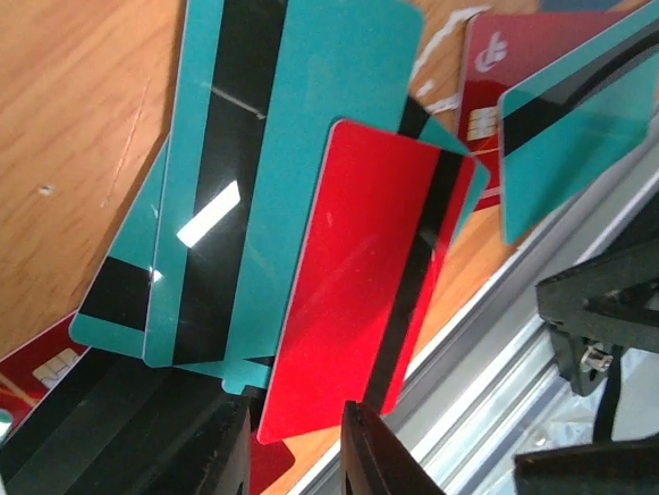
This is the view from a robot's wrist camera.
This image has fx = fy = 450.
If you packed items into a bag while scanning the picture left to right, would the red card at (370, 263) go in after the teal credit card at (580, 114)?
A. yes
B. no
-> B.
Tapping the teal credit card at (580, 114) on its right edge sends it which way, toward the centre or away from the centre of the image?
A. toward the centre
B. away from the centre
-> A.
